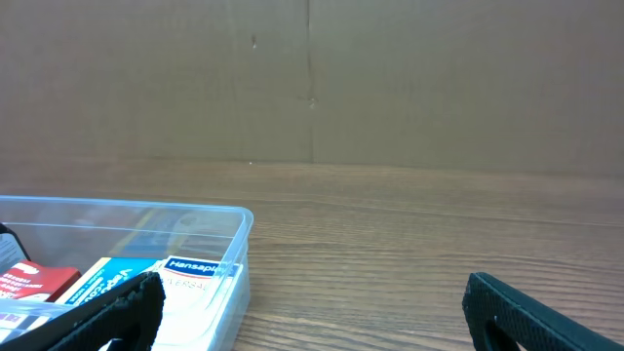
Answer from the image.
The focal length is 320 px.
forward end effector travel left to the container at (x=74, y=230): 22 cm
L/R offset from the gripper to the container at (x=74, y=230): Left by 26 cm
